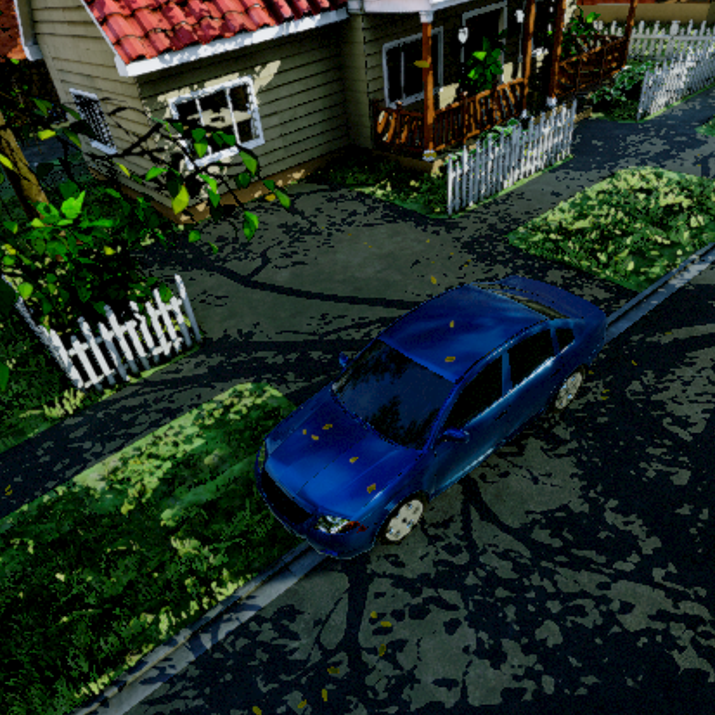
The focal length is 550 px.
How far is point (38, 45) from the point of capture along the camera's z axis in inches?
576

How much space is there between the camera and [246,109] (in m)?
18.1

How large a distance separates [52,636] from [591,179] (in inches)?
495

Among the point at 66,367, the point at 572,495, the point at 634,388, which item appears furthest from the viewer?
the point at 66,367

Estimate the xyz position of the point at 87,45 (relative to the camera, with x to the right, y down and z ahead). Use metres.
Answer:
(-5.75, -6.54, 12.10)

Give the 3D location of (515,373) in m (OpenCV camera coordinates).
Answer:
(1.87, 0.22, 6.76)

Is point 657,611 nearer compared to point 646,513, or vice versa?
point 657,611

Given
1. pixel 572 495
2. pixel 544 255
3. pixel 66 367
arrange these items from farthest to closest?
pixel 544 255 > pixel 66 367 > pixel 572 495

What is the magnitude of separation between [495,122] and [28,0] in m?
11.5

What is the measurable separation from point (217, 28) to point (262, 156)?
277 cm

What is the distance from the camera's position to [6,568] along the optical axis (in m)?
5.56

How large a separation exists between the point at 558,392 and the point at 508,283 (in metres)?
1.70

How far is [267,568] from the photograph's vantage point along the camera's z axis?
5.49 meters

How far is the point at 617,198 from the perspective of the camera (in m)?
11.6

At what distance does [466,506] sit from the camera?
19.5 ft

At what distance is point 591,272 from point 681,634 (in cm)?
622

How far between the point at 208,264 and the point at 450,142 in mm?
6424

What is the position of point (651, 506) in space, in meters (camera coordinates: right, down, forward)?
(3.01, 1.55, 5.73)

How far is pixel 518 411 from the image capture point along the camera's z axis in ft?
20.1

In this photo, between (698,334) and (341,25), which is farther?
(341,25)

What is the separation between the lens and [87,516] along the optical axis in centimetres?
616

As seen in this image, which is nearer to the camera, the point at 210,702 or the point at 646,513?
the point at 210,702

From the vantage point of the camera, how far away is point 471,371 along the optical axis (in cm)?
560
